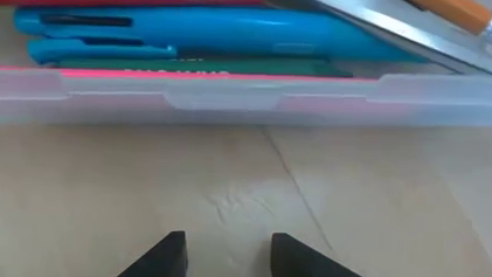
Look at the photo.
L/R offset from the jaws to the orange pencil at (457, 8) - 61 mm right
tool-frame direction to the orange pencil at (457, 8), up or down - up
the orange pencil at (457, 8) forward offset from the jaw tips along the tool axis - 16 mm
